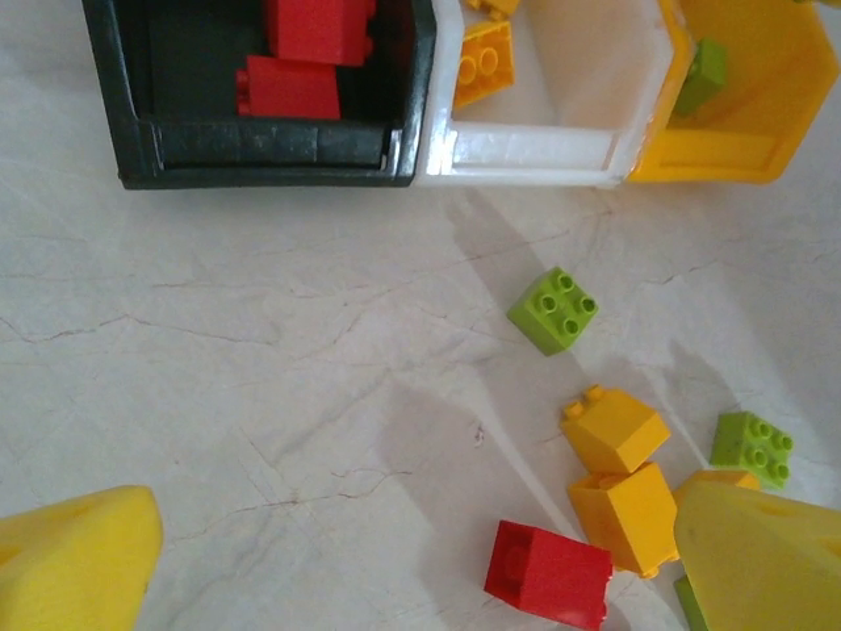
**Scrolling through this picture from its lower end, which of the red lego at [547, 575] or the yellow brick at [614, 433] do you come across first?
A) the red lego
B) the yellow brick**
A

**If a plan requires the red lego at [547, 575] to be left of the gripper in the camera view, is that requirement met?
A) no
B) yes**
A

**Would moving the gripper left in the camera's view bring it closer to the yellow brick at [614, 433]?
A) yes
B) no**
B

